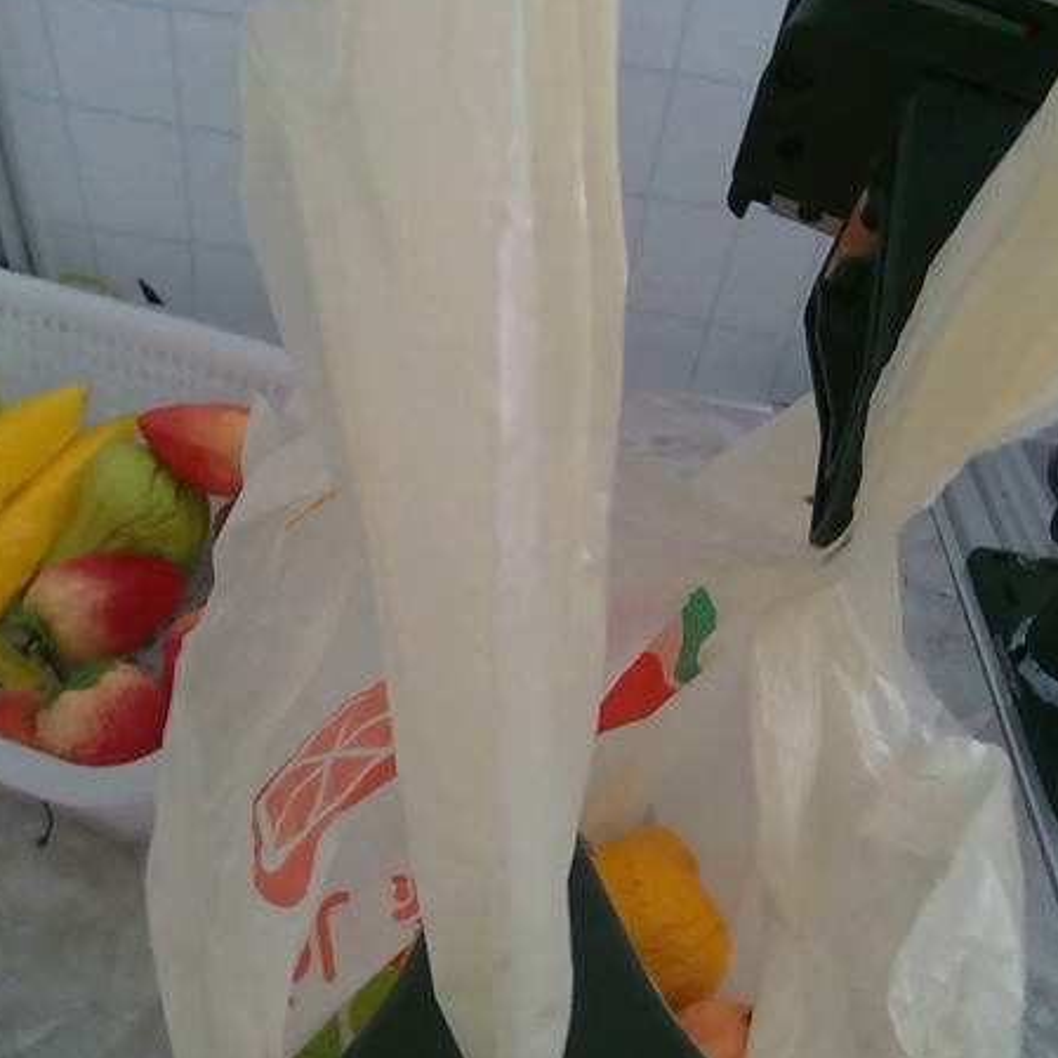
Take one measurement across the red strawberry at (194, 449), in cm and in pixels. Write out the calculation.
Physical size ≈ 4.1 cm
Opposite edges: (194, 404), (194, 486)
Apparent size = 486 - 404 = 82 px
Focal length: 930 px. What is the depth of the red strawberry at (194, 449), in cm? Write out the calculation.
Distance from the camera = focal length * physical size / apparent size = 930 * 4.1 / 82 = 46.5 cm
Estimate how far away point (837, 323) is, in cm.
19.3
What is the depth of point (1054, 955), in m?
0.399
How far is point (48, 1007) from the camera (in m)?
0.340
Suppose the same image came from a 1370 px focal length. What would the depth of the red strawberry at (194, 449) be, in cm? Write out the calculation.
Distance from the camera = focal length * physical size / apparent size = 1370 * 4.1 / 82 = 68.5 cm
